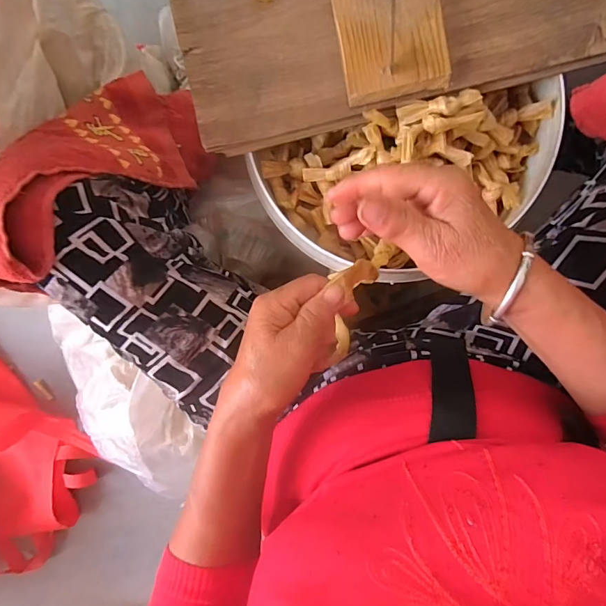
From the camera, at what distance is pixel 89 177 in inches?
13.76

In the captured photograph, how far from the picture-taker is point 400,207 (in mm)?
232

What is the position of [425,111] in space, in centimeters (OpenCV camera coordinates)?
(11.1, -17.2, 34.4)

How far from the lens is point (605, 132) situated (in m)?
0.309

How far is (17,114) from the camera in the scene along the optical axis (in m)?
0.381

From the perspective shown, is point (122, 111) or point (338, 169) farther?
point (122, 111)

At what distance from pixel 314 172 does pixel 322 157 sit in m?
0.027

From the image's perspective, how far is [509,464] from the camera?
0.222 meters

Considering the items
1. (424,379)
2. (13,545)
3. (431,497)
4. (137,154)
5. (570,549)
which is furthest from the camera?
(13,545)

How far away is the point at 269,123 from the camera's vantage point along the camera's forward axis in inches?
14.30

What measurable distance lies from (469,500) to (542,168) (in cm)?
31.9

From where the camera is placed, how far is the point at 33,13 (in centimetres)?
38.7

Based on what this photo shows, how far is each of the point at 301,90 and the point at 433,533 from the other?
0.364 metres

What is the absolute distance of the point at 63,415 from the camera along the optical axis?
0.767 m

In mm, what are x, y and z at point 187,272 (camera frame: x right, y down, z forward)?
(-116, -32, 399)

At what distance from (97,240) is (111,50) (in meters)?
0.269

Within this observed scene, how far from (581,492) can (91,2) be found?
623 mm

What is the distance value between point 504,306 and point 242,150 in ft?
0.888

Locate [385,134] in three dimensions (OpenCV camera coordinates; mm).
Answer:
(79, -161, 367)

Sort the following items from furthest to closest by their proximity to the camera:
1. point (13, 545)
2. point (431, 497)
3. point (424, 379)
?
point (13, 545), point (424, 379), point (431, 497)

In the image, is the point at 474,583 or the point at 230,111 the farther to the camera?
the point at 230,111

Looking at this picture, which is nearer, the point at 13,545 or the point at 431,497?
the point at 431,497

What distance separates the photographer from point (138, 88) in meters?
0.457
